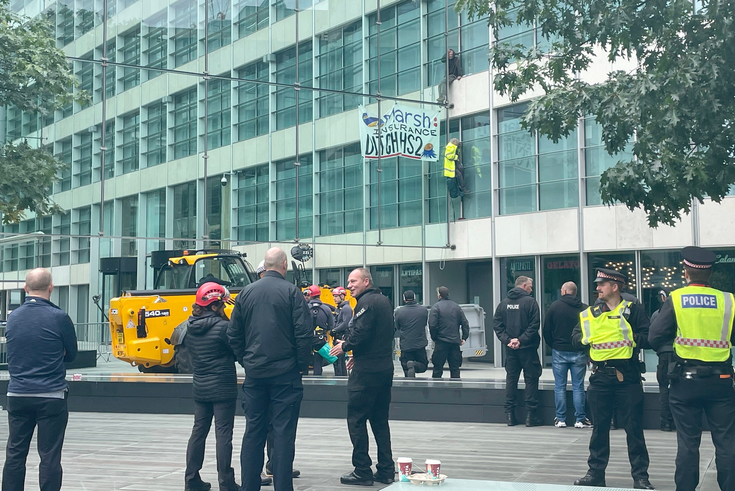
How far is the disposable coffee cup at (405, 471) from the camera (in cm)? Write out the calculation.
Endpoints: (404, 457), (403, 482)
True size: about 16.4 cm
Apparent size = sqrt((404 - 403)^2 + (482 - 457)^2) = 25 px
Focal length: about 850 px
Distance from the camera = focal length * true size / apparent size = 850 * 16.4 / 25 = 557.6 cm
